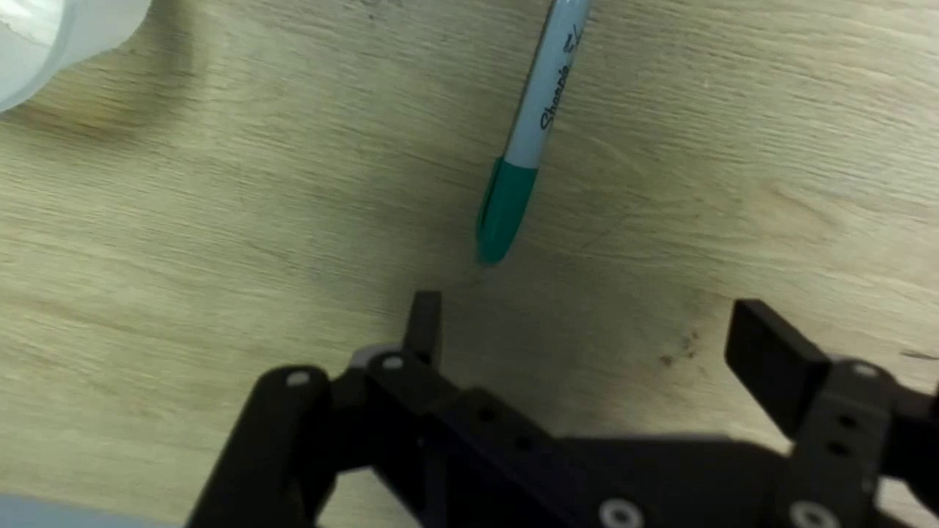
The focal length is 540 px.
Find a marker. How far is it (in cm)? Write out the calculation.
Location: (524, 138)
Opposite edges: (511, 124), (547, 136)
Size in pixels = sqrt((547 - 511)^2 + (136 - 124)^2) = 38 px
Physical size ≈ 1.8 cm
Depth = focal length * physical size / size in pixels = 540 * 1.8 / 38 = 25.6 cm
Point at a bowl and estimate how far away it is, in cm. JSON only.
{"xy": [102, 26], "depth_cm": 19.8}
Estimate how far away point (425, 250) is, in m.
0.296
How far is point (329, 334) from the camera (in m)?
0.316
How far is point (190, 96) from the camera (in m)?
0.260
